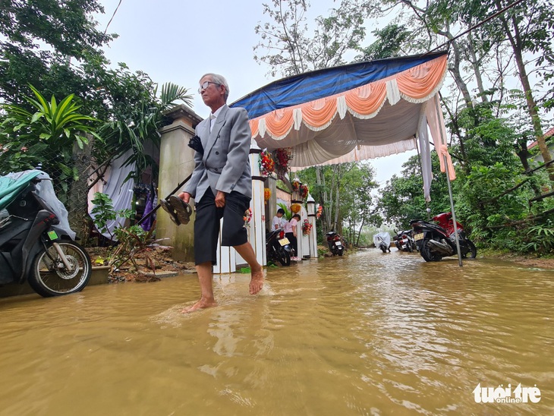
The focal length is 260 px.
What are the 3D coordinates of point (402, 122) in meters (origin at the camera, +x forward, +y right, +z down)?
(5.67, 2.78, -1.89)

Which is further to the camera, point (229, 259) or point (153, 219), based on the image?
point (153, 219)

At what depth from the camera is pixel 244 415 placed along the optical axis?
59 cm

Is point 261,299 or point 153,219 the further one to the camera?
point 153,219

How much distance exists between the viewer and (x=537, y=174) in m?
5.94

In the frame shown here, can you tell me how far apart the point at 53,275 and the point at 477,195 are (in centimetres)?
816

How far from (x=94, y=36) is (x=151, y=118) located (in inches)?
294

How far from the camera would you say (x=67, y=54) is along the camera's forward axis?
9.11m

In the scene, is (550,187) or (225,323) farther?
(550,187)

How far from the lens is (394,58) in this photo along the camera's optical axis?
14.5 ft

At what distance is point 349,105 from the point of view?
4.71 metres

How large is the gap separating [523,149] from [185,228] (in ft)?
30.0

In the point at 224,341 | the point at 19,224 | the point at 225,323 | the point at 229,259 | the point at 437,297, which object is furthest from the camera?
the point at 229,259

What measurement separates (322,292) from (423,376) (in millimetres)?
1402

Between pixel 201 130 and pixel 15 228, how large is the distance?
1.86 m

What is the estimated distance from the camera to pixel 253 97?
572 cm

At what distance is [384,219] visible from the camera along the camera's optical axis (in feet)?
73.0

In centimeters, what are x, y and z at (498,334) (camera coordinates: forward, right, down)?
(109, 94, 54)

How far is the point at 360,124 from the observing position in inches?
236

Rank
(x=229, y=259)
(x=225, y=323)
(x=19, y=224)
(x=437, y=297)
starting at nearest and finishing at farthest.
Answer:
(x=225, y=323) → (x=437, y=297) → (x=19, y=224) → (x=229, y=259)

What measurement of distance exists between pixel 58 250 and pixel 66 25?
1094cm

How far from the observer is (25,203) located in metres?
2.38

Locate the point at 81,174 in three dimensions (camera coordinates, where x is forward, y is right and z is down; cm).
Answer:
(435, -331, -56)
